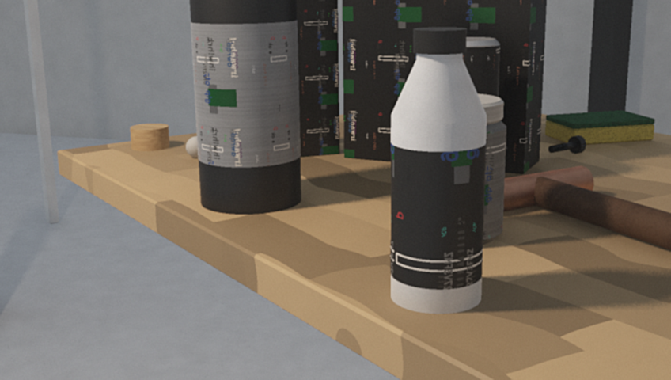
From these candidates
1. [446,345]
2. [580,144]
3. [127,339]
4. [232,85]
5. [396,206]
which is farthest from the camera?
[127,339]

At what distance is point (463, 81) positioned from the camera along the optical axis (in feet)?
1.56

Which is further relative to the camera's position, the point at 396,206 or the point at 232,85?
the point at 232,85

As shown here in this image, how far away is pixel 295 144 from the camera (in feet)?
2.35

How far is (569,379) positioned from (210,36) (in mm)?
398

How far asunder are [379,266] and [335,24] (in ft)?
1.28

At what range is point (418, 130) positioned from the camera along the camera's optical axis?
0.47 m

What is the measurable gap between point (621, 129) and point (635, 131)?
19 millimetres

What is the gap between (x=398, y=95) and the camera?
2.840 ft

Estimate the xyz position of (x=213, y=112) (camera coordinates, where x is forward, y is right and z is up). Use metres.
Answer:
(0.689, -0.099, 0.063)

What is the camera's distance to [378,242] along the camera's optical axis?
24.62 inches

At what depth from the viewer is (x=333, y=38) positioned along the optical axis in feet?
2.94

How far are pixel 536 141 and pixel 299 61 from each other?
25.8 centimetres

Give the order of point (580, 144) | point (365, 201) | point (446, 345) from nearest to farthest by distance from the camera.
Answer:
point (446, 345) → point (365, 201) → point (580, 144)

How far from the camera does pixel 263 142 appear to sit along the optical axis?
0.69 meters

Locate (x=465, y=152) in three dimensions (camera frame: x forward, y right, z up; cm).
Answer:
(47.3, 7.3, 2.1)

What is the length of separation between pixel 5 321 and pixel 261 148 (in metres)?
1.80

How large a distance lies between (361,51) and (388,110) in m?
0.07

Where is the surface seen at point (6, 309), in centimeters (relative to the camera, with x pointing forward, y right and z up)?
(232.7, -90.1, -32.6)

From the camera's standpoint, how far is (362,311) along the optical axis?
1.641ft

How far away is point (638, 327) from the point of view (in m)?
0.47

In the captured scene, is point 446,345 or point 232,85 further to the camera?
point 232,85

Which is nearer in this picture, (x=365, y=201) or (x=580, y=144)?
(x=365, y=201)
